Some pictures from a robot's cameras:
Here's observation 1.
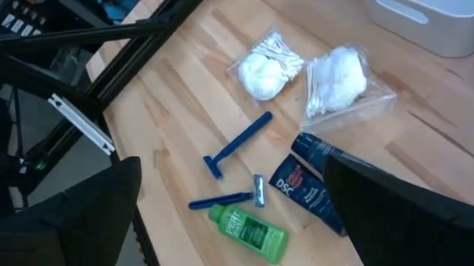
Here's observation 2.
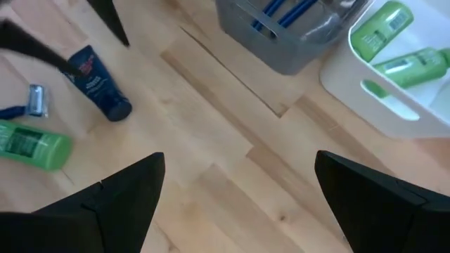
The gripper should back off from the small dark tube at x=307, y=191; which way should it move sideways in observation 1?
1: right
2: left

2

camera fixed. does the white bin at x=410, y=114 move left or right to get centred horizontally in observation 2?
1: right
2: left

2

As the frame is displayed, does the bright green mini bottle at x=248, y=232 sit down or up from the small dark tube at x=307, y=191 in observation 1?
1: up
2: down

2

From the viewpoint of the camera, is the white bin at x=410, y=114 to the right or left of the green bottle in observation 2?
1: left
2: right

2

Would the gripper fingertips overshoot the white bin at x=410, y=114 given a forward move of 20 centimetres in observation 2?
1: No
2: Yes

2

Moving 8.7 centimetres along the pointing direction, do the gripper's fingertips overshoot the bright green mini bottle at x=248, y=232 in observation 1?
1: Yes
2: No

2

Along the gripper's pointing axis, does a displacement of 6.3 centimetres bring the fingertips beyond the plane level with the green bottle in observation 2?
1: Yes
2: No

2

